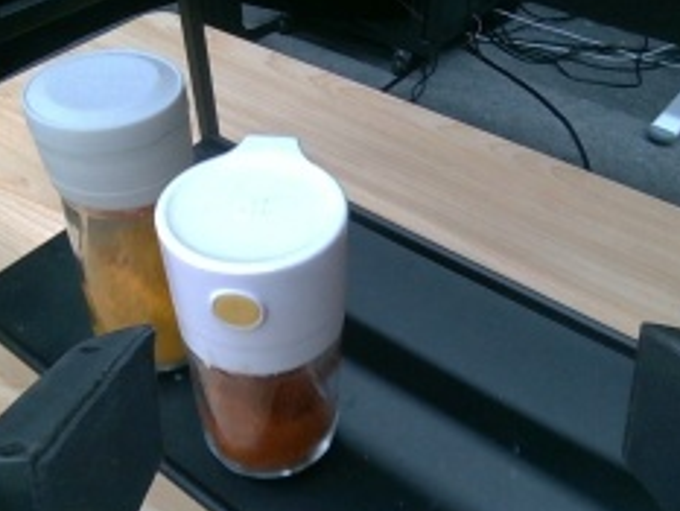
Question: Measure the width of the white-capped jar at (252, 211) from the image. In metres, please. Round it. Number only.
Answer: 0.05

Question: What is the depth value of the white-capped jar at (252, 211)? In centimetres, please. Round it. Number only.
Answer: 20

